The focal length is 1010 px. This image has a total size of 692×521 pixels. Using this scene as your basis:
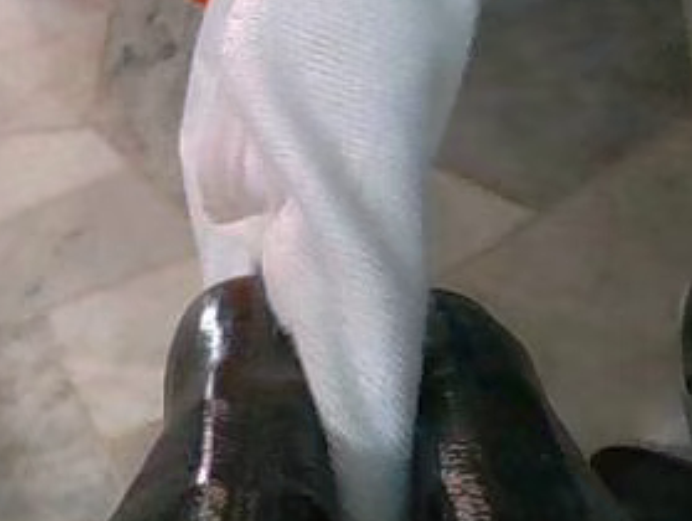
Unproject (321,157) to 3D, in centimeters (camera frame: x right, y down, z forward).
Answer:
(-0.2, -0.8, 7.6)

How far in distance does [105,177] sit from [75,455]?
287 millimetres

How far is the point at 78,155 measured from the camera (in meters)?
1.02

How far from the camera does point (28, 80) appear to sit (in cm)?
107.2

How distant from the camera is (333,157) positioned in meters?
0.07

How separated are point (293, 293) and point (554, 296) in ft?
2.79

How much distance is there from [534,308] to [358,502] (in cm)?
84.8

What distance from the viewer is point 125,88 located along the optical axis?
105.3cm

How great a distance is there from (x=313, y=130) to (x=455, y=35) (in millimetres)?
16

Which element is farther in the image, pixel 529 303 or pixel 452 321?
pixel 529 303

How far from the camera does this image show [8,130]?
1.04 m

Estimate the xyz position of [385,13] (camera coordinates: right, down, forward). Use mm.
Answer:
(3, -19, 80)

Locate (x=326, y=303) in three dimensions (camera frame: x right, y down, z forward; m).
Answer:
(-0.001, 0.003, 0.072)

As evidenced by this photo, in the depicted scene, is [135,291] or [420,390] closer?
[420,390]

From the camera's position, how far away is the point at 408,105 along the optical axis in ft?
0.26

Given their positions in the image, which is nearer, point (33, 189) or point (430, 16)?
point (430, 16)

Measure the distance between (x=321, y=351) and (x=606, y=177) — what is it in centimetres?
91.5

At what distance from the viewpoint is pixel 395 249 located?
7.3 cm

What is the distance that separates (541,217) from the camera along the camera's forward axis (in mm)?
939

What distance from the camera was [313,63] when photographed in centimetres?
7.8
